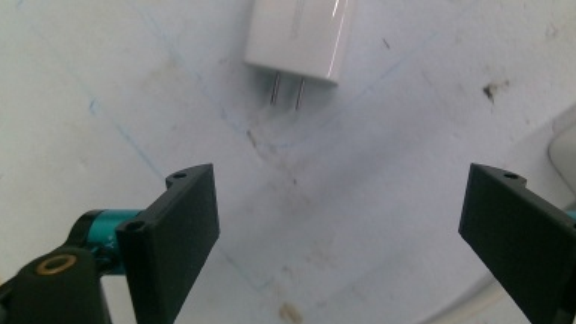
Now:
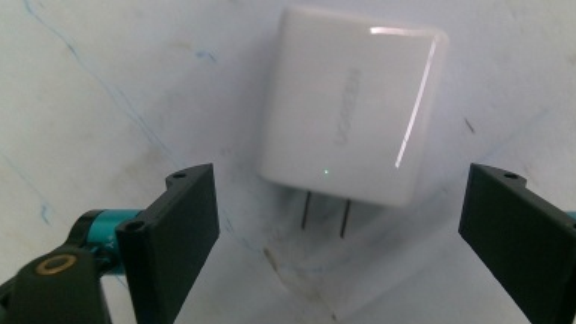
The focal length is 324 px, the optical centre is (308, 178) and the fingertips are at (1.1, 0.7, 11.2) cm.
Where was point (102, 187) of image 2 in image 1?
[135, 87]
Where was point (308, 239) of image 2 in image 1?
[277, 122]
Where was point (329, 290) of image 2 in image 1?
[291, 161]
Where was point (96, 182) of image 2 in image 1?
[130, 83]
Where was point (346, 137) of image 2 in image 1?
[297, 33]
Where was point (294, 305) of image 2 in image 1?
[268, 174]
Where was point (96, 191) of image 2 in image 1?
[130, 90]
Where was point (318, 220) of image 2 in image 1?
[284, 108]
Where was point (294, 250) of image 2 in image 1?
[268, 130]
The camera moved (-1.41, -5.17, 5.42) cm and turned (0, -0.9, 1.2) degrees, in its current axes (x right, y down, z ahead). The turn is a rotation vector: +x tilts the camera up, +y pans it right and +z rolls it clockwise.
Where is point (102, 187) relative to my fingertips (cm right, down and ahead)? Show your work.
Same point in image 1: (135, 87)
Lens distortion: small
With the camera's turn undone = (135, 87) rotated by (0, 0.9, -1.2) degrees = (140, 91)
Parallax in y = 91 − 187 = -96 px
Pixels from centre = 91 − 178 = -87 px
Depth = (focal length × move down − pixels from centre × move ahead) / parallax = (324 × (-5.17) − (-87) × 5.42) / (-96) = (-1675.08 − (-471.54)) / (-96) = -1203.54 / (-96) = 12.5 cm
Right of the camera = (x − centre x) × depth / focal length = (102 − 308) × 12.5 / 324 = -7.9 cm
Down from the camera = (y − centre y) × depth / focal length = (187 − 178) × 12.5 / 324 = 0.3 cm
From the fingertips = (right, down, depth) − fingertips = (-7.9, 0.3, 12.5) − (1.1, 0.7, 11.2) = (-9.0, -0.4, 1.3) cm
Would the fingertips close on that exact spot? no
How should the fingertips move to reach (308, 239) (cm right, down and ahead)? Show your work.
Same point in image 1: (277, 122)
Lens distortion: small
With the camera's turn undone = (277, 122) rotated by (0, 0.9, -1.2) degrees = (281, 123)
Parallax in y = 123 − 239 = -116 px
Pixels from centre = 123 − 178 = -55 px
Depth = (focal length × move down − pixels from centre × move ahead) / parallax = (324 × (-5.17) − (-55) × 5.42) / (-116) = (-1675.08 − (-298.1)) / (-116) = -1376.98 / (-116) = 11.9 cm
Right of the camera = (x − centre x) × depth / focal length = (308 − 308) × 11.9 / 324 = 0.0 cm
Down from the camera = (y − centre y) × depth / focal length = (239 − 178) × 11.9 / 324 = 2.2 cm
From the fingertips = (right, down, depth) − fingertips = (0.0, 2.2, 11.9) − (1.1, 0.7, 11.2) = (-1.1, 1.5, 0.7) cm
Would the fingertips close on that exact spot? maybe
